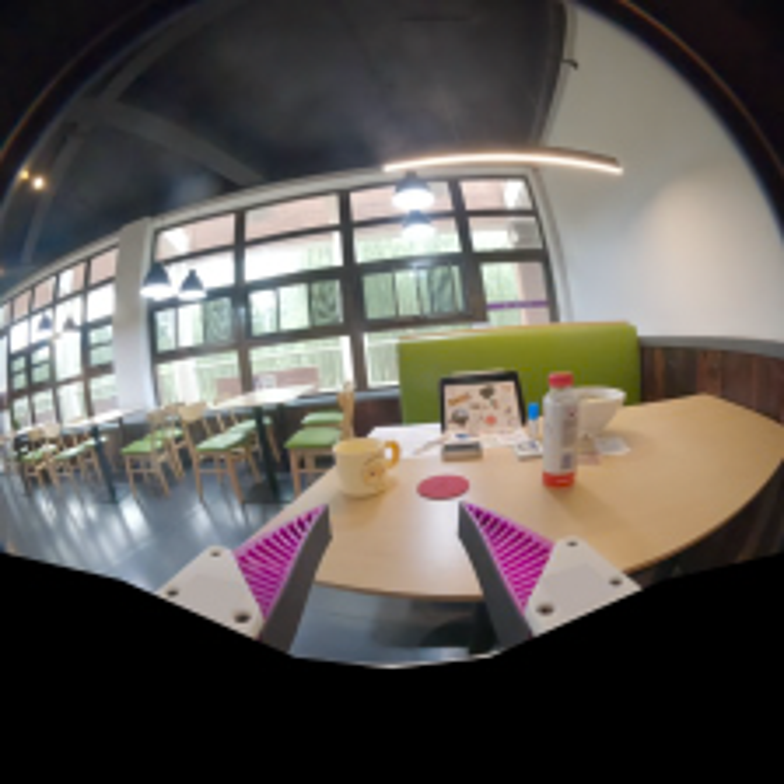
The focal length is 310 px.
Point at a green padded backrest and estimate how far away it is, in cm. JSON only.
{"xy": [596, 355], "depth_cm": 121.2}
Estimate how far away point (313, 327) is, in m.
3.103
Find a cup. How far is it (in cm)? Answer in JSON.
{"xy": [362, 463], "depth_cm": 47.4}
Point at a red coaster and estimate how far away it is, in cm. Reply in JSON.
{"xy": [446, 484], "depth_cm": 50.7}
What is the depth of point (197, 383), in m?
3.058
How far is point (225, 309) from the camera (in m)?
2.991
